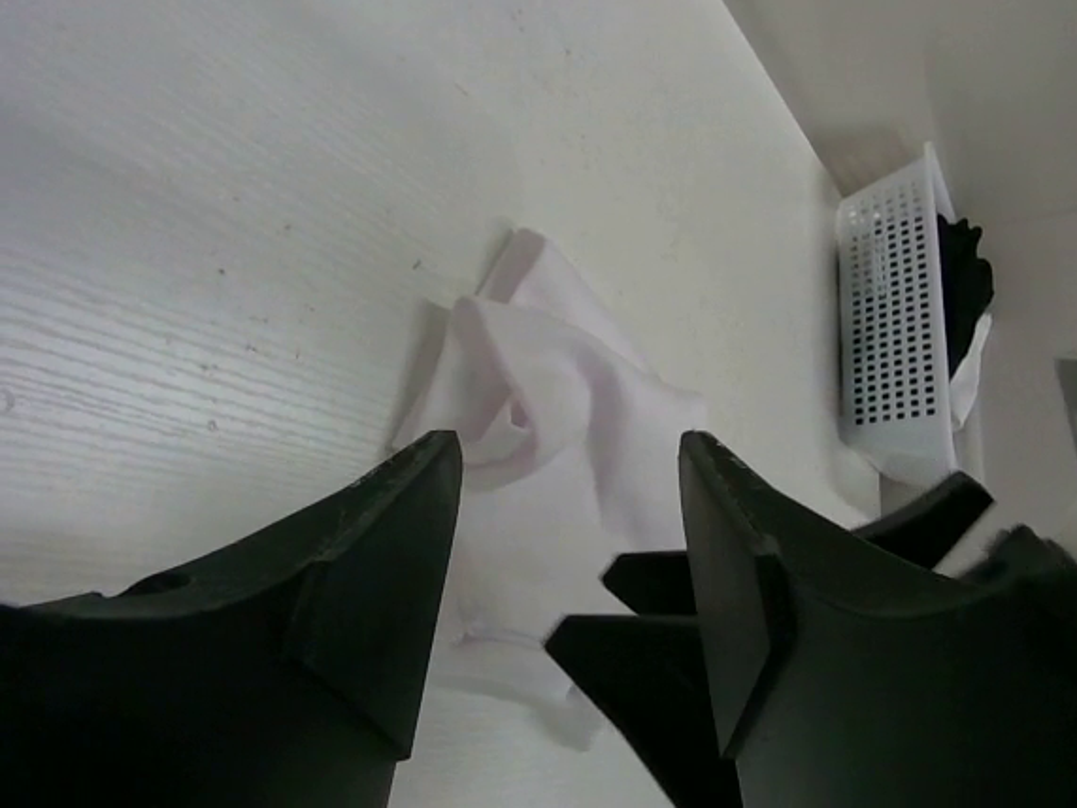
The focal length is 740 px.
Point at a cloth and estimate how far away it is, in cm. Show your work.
Position in the image: (568, 425)
Edges: (455, 685), (613, 320)
Size in pixels = sqrt((613 - 455)^2 + (685 - 320)^2) = 398 px
True size: about 18.1 cm
Depth = focal length * true size / size in pixels = 740 * 18.1 / 398 = 33.7 cm
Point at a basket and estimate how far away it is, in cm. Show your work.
Position in the image: (891, 270)
Edges: (841, 316), (941, 315)
Size in pixels = sqrt((941 - 841)^2 + (316 - 315)^2) = 100 px
True size: about 10.0 cm
Depth = focal length * true size / size in pixels = 740 * 10.0 / 100 = 74.0 cm
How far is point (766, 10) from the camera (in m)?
0.629
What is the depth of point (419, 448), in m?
0.131
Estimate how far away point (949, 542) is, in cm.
21.8
